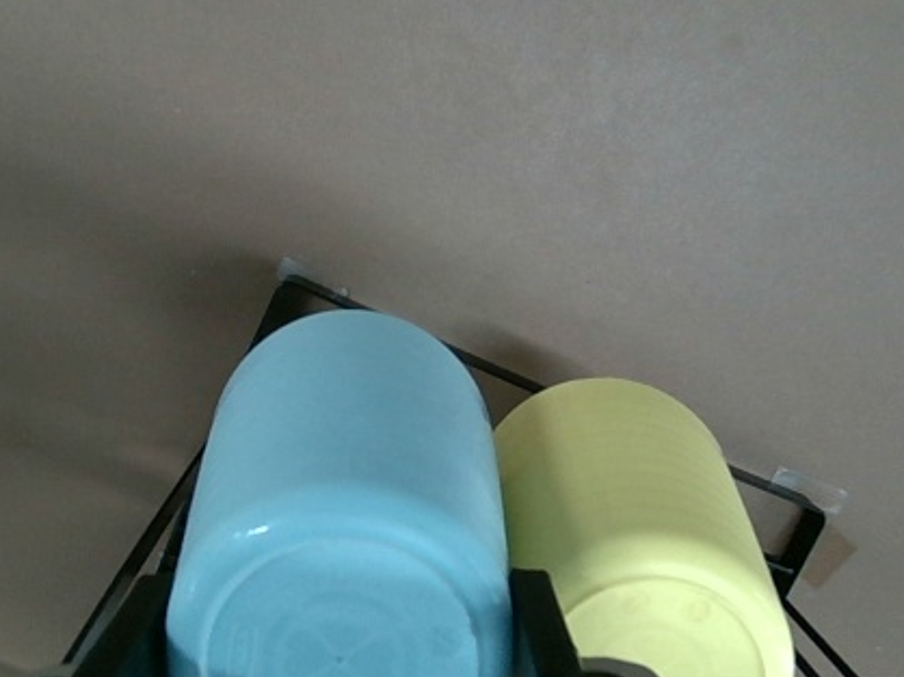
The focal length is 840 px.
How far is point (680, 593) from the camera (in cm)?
17.5
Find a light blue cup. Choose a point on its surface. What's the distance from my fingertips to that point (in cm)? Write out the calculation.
Where the fingertips would meet: at (345, 609), depth: about 16.4 cm
Light blue cup: at (340, 624), depth: about 13.4 cm
Forward = object depth - fingertip depth = 13.4 - 16.4 = -3.0 cm
Right of the fingertips: about 0.1 cm
Down from the fingertips: about -0.9 cm
Distance = sqrt(forward^2 + right^2 + down^2) = sqrt((-3.0)^2 + 0.1^2 + (-0.9)^2) = 3.1 cm
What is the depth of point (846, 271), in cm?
31.9
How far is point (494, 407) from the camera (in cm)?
32.6
